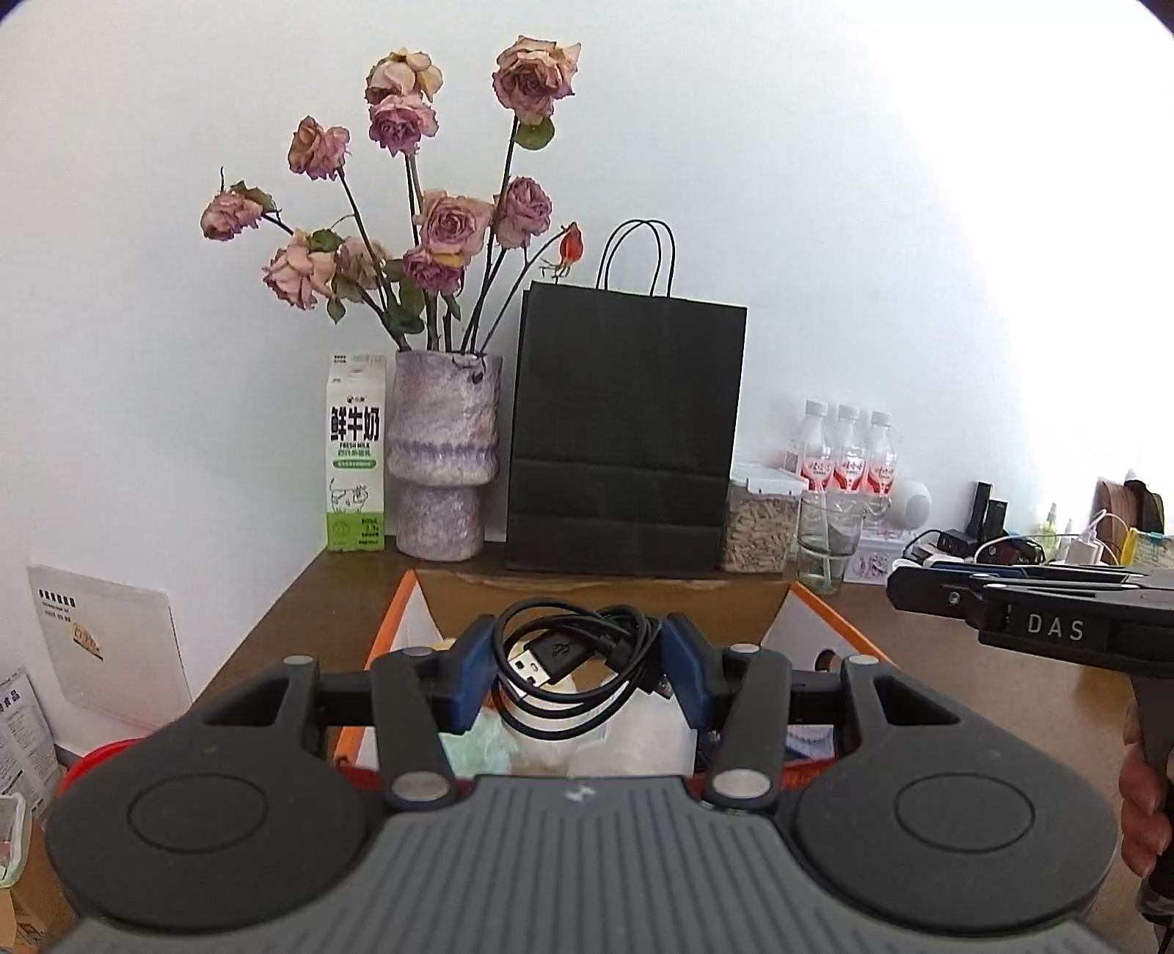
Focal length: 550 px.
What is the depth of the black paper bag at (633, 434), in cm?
63.0
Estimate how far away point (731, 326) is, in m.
0.59
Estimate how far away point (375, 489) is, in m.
0.62
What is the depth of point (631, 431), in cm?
62.1
